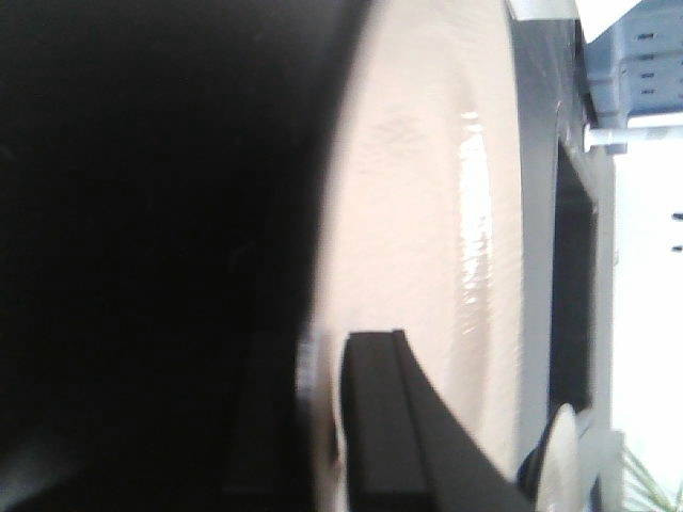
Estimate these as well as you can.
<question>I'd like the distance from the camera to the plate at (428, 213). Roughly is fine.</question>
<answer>~21 centimetres.</answer>
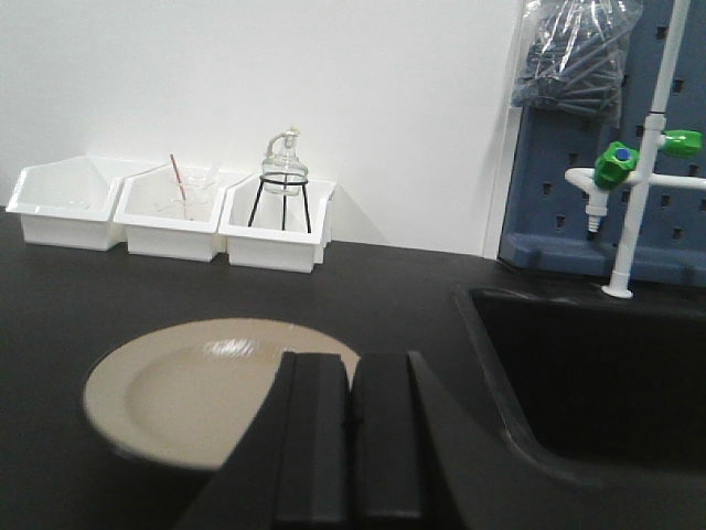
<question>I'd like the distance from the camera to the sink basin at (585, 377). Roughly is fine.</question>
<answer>~83 centimetres.</answer>
